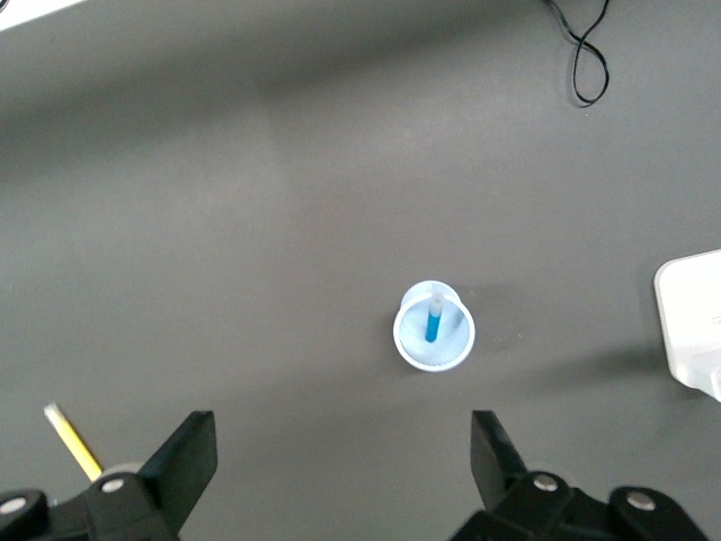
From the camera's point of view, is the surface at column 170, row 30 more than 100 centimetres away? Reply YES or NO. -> NO
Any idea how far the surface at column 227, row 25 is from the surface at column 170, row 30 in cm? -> 7.6 centimetres
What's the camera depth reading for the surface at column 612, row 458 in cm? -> 58.9 centimetres
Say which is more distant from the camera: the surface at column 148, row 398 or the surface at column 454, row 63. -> The surface at column 148, row 398
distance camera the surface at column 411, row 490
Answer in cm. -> 62.1 centimetres
